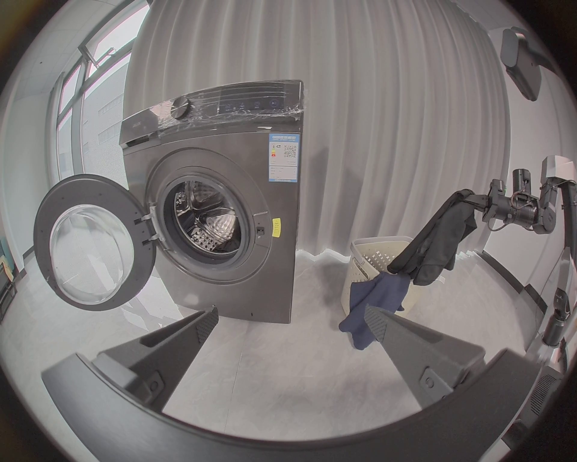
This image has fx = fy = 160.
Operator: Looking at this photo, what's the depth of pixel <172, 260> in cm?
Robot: 51.2 cm.
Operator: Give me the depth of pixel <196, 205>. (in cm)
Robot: Estimated at 72.9 cm.
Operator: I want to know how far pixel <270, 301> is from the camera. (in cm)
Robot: Roughly 55.2 cm.
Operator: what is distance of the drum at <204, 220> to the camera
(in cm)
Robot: 76.7 cm.
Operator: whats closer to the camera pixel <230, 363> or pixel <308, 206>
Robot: Pretty sure it's pixel <230, 363>.
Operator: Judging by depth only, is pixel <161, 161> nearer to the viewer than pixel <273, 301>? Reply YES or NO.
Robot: YES
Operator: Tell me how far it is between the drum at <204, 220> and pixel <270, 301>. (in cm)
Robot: Around 54.3 cm.
